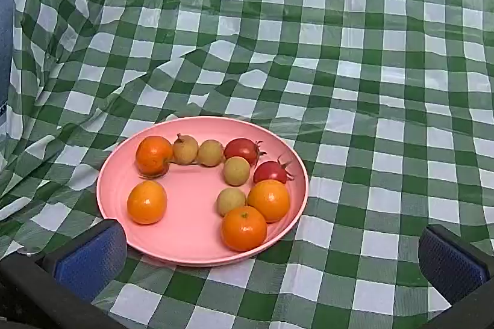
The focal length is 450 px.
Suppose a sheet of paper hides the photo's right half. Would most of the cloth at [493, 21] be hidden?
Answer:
Yes.
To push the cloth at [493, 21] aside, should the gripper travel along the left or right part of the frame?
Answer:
Right.
